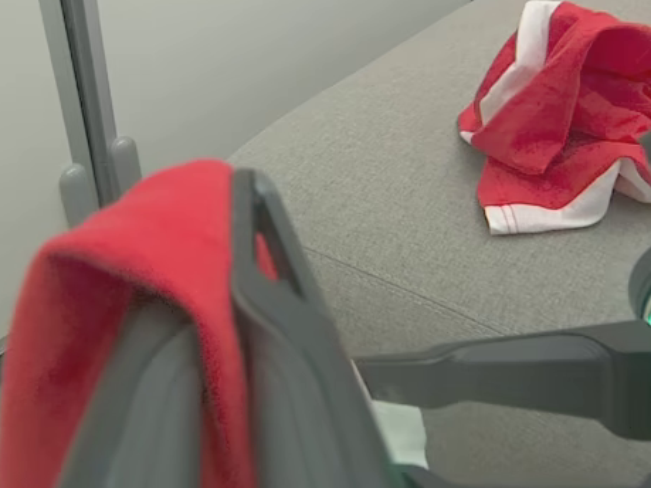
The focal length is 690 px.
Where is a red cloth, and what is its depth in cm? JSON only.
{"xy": [579, 90], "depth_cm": 46.4}
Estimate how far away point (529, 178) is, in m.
0.47
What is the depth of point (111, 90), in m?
0.83
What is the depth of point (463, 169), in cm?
51.7
